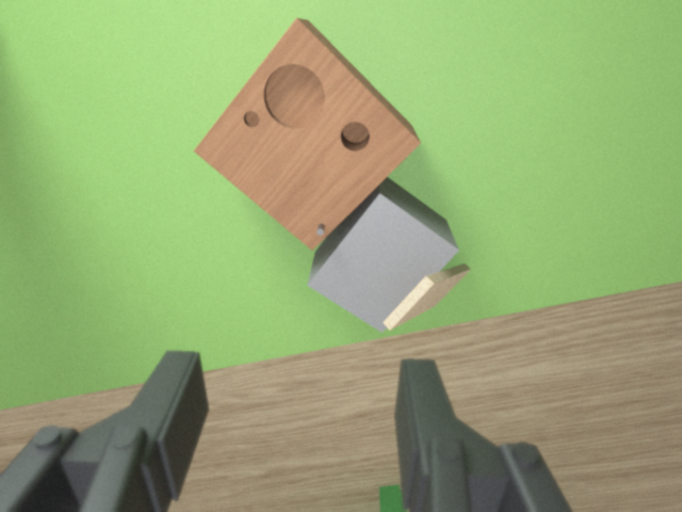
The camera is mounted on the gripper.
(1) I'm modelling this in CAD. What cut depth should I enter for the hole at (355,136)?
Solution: ~3.2 cm.
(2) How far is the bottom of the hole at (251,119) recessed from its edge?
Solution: ~0.8 cm.
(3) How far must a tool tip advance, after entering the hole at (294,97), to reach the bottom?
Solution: ~0.9 cm.
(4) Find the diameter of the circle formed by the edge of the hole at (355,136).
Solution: ~2.3 cm.
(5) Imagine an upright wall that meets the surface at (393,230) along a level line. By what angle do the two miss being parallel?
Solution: ~90 degrees.
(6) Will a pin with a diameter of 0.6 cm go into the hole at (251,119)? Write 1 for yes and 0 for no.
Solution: 1
